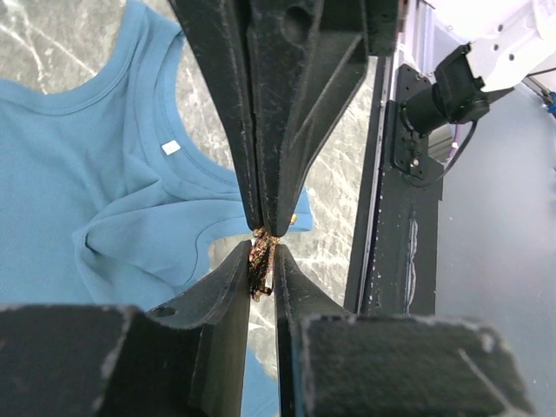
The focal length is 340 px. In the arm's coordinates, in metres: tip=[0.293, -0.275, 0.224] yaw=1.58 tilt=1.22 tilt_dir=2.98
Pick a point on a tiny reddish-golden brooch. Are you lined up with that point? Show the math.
Tiny reddish-golden brooch: pixel (260, 265)
Spot straight below the gripper: (179, 285)
Error right in the picture ~ -0.006 m (measured in the arm's xy plane; from this camera angle, the point appears right of the landing spot)
Error up in the picture ~ -0.008 m (measured in the arm's xy plane; from this camera angle, the point appears above the landing spot)
Picture right, in the arm's axes = (cos(yaw), sin(yaw)) = (cos(1.58), sin(1.58)) = (-0.009, 1.000)
Picture up, in the arm's axes = (-sin(yaw), cos(yaw)) = (-1.000, -0.009)
Move = error right * picture right + error up * picture up = -0.006 * (-0.009, 1.000) + (-0.008) * (-1.000, -0.009) = (0.008, -0.006) m
New position = tip + move = (0.293, -0.275) + (0.008, -0.006) = (0.301, -0.281) m
Distance to move = sqrt(0.008**2 + (-0.006)**2) = 0.010 m
Lined up (within 0.02 m)? 0.010 < 0.02, so yes
